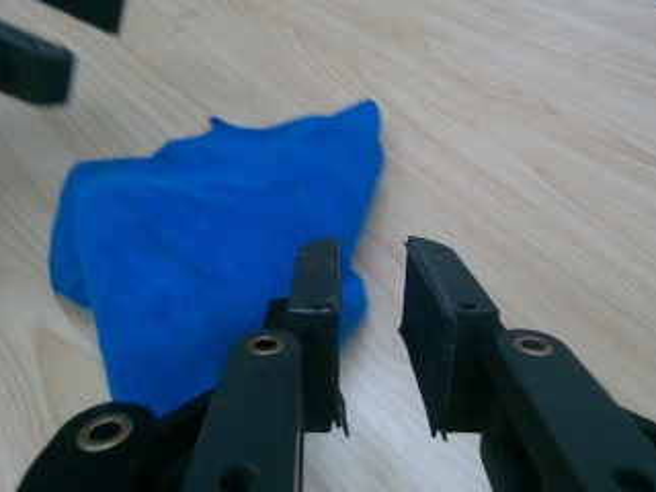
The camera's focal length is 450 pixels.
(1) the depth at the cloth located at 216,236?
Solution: 18.4 cm
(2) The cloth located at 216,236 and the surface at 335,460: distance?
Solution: 9.7 cm
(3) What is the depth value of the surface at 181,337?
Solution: 15.7 cm
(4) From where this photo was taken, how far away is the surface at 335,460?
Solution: 15.1 cm
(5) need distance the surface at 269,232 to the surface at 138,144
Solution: 12.1 cm
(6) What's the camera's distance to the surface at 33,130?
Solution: 26.7 cm
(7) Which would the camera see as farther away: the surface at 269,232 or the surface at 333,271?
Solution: the surface at 269,232
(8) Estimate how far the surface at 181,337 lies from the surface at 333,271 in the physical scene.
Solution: 9.1 cm
